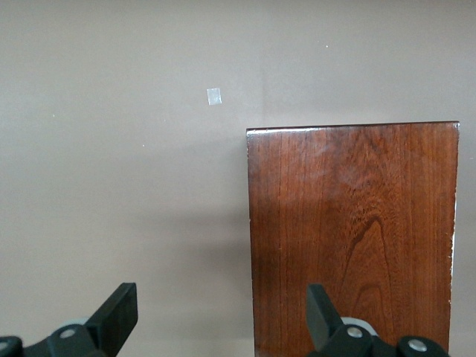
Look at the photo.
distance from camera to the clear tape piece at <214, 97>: 0.545 metres.
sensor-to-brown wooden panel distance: 0.355 metres.
